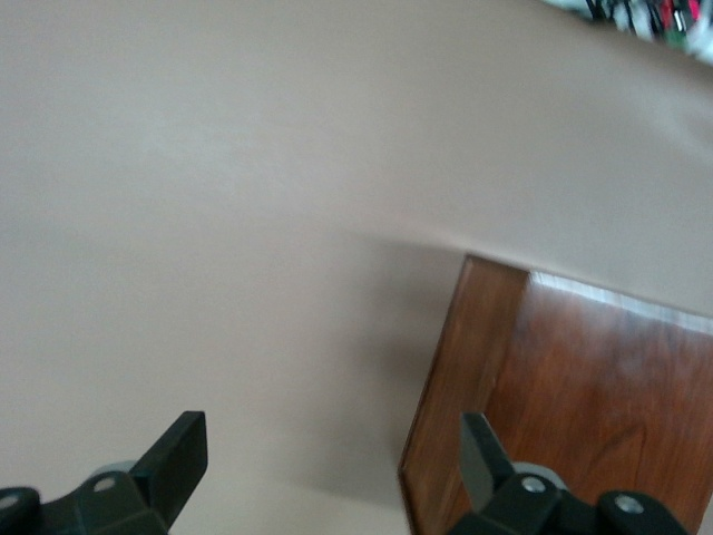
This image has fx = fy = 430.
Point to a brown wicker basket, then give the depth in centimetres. I can't tell, because I don't see any brown wicker basket.
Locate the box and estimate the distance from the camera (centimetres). (579,390), 42.0 cm
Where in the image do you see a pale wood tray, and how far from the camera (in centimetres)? This image doesn't seem to have a pale wood tray in it.
